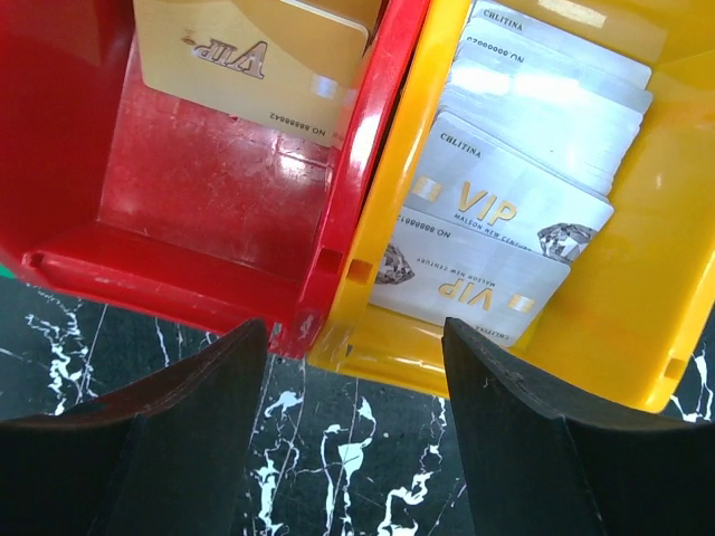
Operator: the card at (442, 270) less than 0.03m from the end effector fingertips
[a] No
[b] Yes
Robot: [a] No
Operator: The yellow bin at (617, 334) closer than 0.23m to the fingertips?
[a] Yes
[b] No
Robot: [a] Yes
